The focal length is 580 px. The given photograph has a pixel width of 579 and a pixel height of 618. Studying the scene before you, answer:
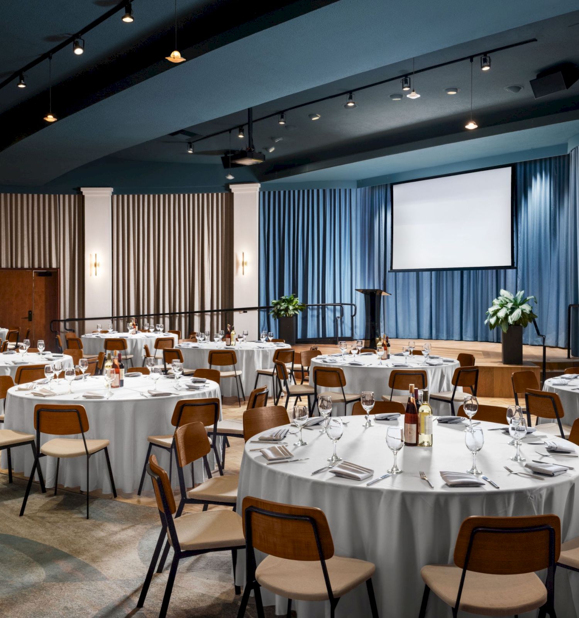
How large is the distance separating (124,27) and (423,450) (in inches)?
236

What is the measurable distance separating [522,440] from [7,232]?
1298 centimetres

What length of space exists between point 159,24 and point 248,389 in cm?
473

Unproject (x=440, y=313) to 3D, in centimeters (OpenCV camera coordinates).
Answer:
(343, 11, 1330)

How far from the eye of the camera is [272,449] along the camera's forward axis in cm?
299

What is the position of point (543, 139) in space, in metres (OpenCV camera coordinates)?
(4.44, -2.96, 10.23)

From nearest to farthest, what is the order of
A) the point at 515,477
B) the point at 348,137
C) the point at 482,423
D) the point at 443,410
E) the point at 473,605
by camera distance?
the point at 473,605
the point at 515,477
the point at 482,423
the point at 443,410
the point at 348,137

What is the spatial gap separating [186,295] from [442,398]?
895 centimetres

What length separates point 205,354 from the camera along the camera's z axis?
27.0 ft

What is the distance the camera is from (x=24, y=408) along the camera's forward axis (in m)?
4.61

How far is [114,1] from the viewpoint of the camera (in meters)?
6.11

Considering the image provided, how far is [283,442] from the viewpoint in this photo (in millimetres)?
3195

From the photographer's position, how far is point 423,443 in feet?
10.3

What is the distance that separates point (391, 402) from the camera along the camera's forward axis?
4133mm

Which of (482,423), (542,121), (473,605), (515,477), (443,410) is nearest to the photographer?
(473,605)

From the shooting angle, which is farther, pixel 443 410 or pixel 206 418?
pixel 443 410

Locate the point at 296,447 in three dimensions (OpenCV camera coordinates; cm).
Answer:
(4, 73, 311)

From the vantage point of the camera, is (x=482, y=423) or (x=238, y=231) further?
(x=238, y=231)

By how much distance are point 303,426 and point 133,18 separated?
15.9ft

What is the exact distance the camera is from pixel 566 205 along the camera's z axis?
35.3 ft

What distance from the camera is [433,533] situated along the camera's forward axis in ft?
7.94

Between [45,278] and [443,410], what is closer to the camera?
[443,410]

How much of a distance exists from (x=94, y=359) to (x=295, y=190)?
7.65 meters
